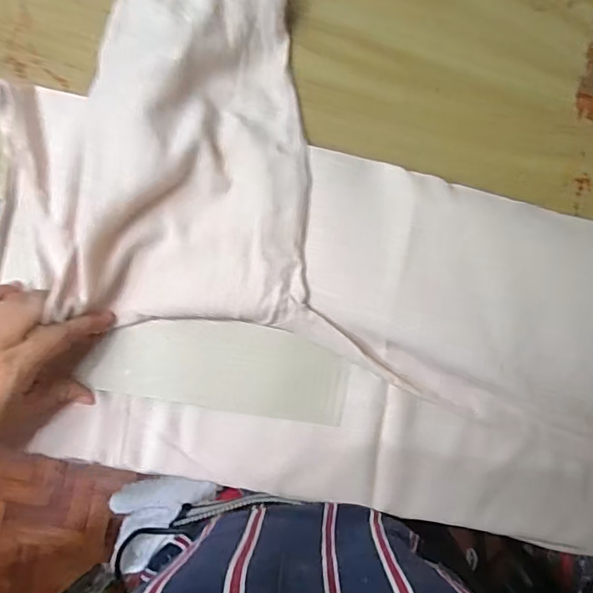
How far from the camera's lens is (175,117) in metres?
0.395

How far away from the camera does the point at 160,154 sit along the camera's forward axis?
0.386 metres

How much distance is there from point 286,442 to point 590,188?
31.5 cm

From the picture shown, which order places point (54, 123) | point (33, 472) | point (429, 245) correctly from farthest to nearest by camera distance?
1. point (33, 472)
2. point (54, 123)
3. point (429, 245)

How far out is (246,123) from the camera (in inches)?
15.96

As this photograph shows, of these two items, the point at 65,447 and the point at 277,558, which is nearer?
the point at 277,558

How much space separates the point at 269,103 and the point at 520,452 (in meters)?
0.327

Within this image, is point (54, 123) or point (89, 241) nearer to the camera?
point (89, 241)

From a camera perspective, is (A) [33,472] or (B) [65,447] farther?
(A) [33,472]

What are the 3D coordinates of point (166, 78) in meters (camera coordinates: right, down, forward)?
(-0.083, -0.144, 0.393)

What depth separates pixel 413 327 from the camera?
0.366 m

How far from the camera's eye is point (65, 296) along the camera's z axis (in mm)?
371

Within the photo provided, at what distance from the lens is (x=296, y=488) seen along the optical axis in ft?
1.273

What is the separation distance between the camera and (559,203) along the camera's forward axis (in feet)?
1.332

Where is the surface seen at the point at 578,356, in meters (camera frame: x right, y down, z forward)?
(0.211, 0.045, 0.362)

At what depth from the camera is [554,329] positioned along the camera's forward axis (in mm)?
357

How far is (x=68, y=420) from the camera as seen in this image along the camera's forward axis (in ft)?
1.302

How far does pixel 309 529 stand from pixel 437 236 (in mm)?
222

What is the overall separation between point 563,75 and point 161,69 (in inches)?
11.94

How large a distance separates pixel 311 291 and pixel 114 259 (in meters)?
0.136

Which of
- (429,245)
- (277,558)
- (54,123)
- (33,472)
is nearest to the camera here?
(277,558)

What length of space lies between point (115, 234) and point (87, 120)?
84 millimetres

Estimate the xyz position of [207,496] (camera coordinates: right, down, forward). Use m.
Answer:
(-0.080, 0.184, 0.479)
